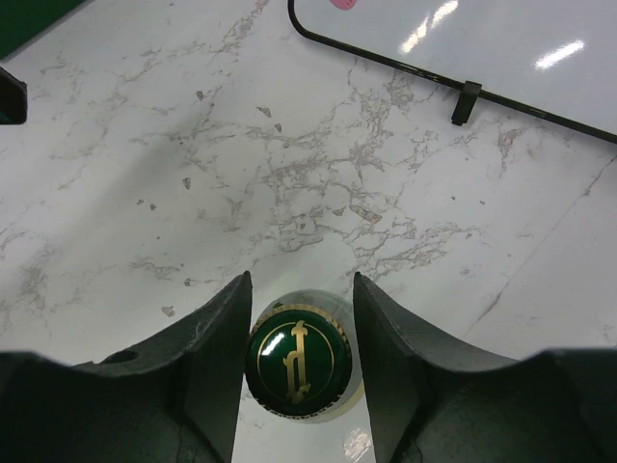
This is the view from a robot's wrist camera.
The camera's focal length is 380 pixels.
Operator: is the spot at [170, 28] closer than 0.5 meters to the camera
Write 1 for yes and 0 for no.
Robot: 1
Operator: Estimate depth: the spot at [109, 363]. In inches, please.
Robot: Its depth is about 2.8 inches.
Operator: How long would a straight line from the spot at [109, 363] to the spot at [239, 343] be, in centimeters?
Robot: Straight line: 5.1 centimeters.
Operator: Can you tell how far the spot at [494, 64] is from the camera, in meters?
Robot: Approximately 0.287 meters.
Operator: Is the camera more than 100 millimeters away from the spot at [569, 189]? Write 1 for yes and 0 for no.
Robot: 1
